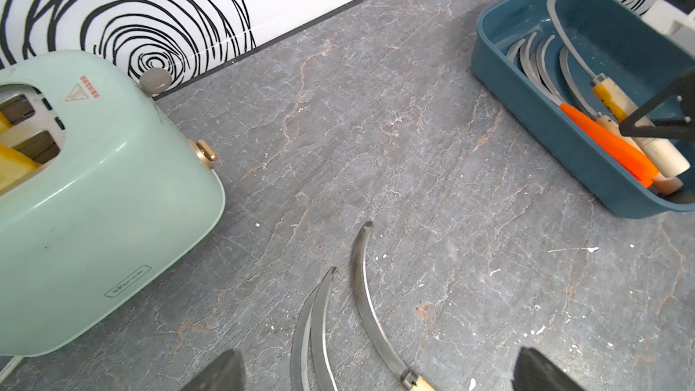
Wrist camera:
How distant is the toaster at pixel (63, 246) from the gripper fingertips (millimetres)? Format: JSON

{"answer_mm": 255}

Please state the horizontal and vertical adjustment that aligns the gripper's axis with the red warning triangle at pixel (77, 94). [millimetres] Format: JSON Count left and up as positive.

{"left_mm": 221, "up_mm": 50}

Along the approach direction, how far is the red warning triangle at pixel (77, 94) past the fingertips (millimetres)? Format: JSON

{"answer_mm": 162}

